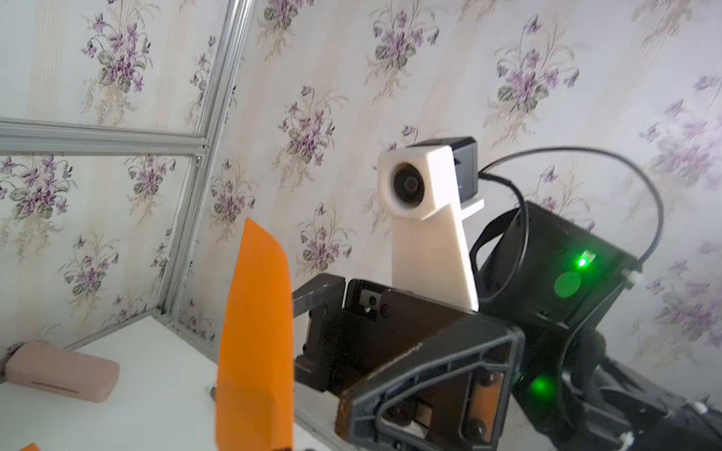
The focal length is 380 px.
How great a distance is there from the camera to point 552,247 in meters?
0.253

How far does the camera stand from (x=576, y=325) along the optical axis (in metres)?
0.242

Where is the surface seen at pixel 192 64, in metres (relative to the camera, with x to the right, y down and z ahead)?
(-0.327, -0.291, 0.704)

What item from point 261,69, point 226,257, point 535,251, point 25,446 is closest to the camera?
point 535,251

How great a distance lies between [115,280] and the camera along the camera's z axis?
710 mm

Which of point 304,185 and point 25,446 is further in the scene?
point 304,185

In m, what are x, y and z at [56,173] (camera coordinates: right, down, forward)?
(-0.475, -0.077, 0.524)

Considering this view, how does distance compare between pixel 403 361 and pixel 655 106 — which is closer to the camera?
pixel 403 361

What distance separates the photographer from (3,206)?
46.5 cm

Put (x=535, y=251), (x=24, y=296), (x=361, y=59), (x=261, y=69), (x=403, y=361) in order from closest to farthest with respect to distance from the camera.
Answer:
(x=403, y=361) → (x=535, y=251) → (x=24, y=296) → (x=361, y=59) → (x=261, y=69)

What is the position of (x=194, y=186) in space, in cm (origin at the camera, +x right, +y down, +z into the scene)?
(-38.1, -8.3, 81.0)

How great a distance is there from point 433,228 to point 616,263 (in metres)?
0.107

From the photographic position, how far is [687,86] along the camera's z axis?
0.614 metres

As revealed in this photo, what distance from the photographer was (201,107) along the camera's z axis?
0.766 m

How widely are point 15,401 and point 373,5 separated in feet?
2.811

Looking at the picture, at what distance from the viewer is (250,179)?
80.4cm

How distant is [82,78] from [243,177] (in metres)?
0.349

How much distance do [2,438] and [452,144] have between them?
0.676 metres

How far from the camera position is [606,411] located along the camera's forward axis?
25.6 centimetres

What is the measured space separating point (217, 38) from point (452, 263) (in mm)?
724

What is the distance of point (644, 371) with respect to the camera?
25.91 inches

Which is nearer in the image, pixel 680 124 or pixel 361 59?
pixel 680 124

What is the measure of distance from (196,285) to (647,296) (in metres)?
0.869
